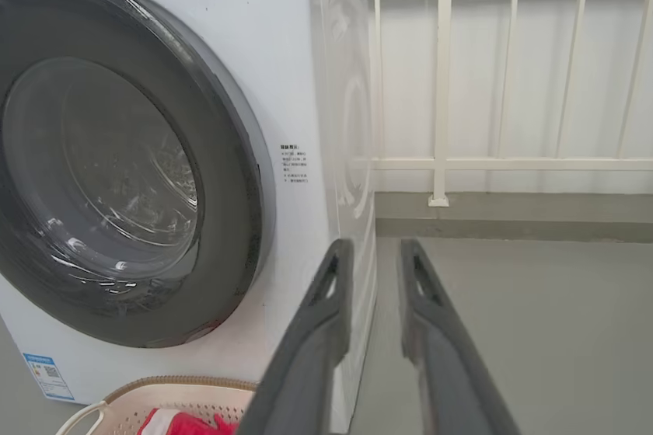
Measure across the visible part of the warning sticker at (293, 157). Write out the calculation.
Real span ≈ 4.5 cm
Edges: (293, 144), (293, 182)
Span in the image = 182 - 144 = 38 px
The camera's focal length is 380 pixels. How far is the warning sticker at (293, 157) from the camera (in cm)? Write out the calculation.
Distance = focal length * real span / span in the image = 380 * 4.5 / 38 = 45.0 cm
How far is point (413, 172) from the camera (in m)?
1.524
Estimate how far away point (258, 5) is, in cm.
38.7
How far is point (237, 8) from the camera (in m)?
0.391
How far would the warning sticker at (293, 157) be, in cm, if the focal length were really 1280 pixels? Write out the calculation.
Distance = focal length * real span / span in the image = 1280 * 4.5 / 38 = 151.6 cm
